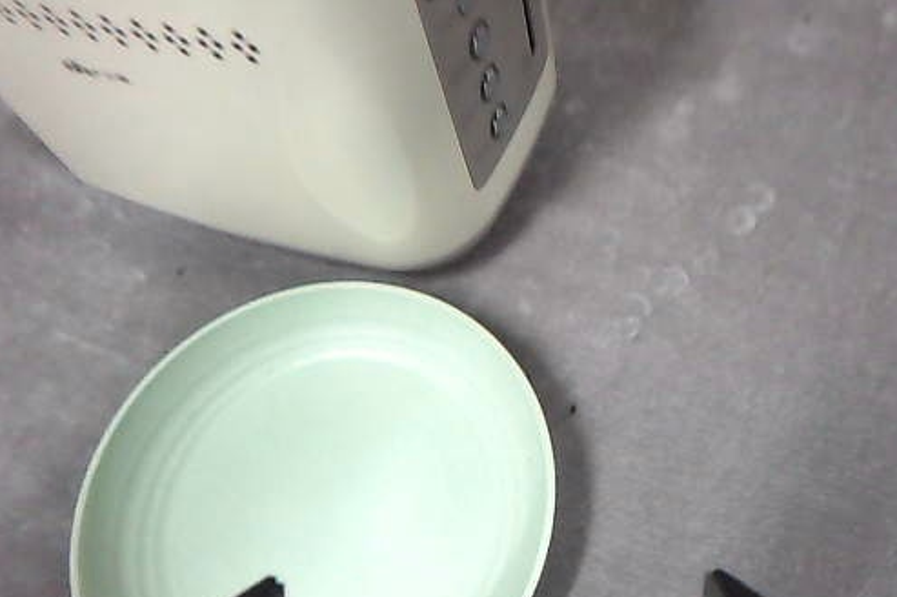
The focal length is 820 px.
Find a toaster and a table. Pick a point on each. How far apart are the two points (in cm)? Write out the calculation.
Toaster: pixel (262, 117), depth ≈ 29.2 cm
Table: pixel (806, 242), depth ≈ 36.2 cm
Difference in the image plane ≈ 22.2 cm
Depth difference = 36.2 - 29.2 = 7.0 cm
Total distance = sqrt(difference in the image plane^2 + depth difference^2) = sqrt(22.2^2 + 7.0^2) = 23.3 cm
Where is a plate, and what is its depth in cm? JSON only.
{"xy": [317, 497], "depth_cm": 35.0}
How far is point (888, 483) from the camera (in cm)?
31.4
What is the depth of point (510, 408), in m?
0.339
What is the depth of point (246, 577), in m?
0.340
